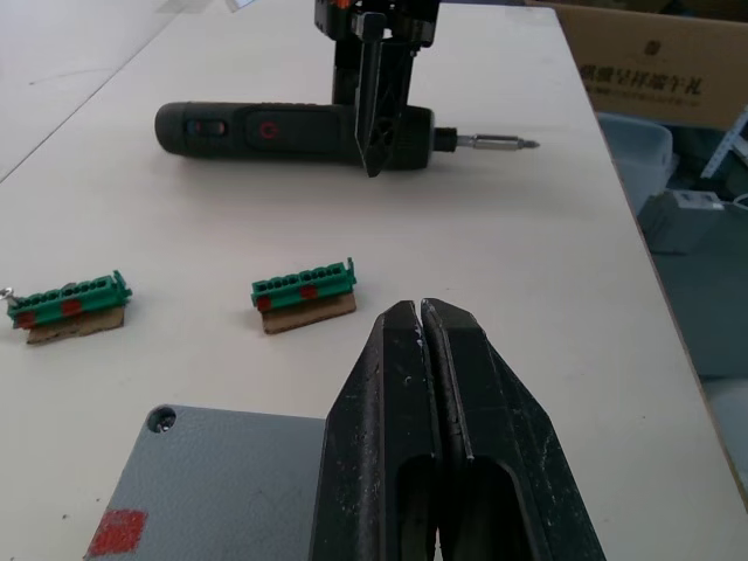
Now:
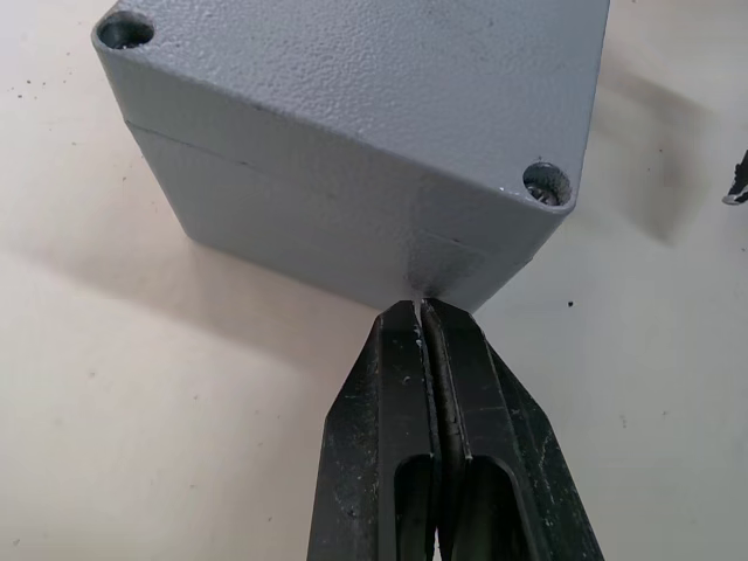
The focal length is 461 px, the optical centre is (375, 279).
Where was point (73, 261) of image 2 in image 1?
out of view
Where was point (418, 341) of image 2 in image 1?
on the gripper
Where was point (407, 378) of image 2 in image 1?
on the gripper
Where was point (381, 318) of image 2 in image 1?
on the gripper
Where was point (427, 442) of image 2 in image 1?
on the gripper
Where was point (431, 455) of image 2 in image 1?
on the gripper
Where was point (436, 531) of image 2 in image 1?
on the gripper
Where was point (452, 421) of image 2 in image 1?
on the gripper
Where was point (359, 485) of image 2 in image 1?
on the gripper
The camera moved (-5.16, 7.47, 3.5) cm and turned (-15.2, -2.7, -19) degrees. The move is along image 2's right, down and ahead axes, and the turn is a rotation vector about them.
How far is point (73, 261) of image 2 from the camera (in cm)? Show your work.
Same point in image 1: out of view, so can't triangulate
Depth ≈ 10.7 cm
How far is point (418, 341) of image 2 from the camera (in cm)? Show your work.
Same point in image 1: it moves with the camera, so can't triangulate
Depth ≈ 8.0 cm
